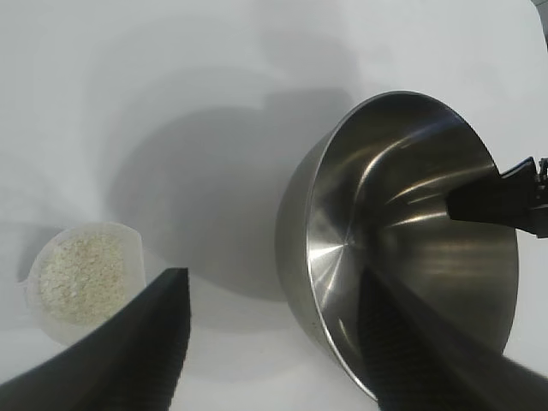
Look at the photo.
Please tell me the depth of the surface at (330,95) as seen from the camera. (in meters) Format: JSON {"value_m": 0.436}
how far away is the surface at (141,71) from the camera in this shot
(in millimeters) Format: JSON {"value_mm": 354}
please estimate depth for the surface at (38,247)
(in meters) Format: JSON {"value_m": 0.300}
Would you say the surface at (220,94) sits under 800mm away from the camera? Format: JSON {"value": true}
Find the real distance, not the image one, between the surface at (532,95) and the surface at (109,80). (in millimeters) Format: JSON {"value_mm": 527}
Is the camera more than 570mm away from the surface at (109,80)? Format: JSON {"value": false}
